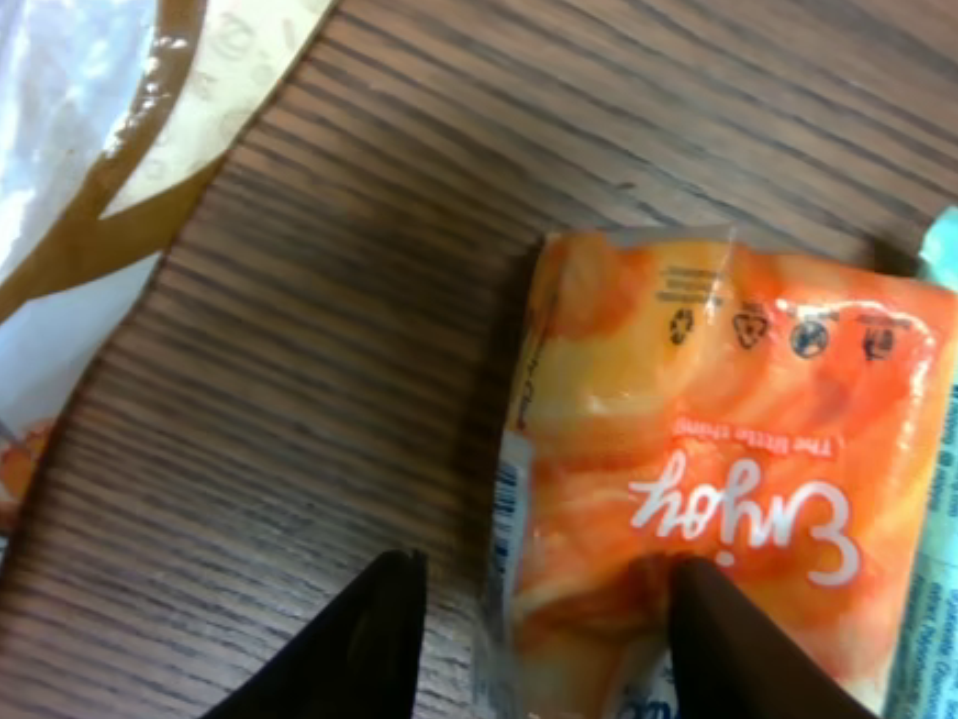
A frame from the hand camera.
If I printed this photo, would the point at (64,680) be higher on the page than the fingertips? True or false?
False
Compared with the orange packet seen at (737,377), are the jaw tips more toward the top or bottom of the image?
Bottom
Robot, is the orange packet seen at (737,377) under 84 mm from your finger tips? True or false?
True
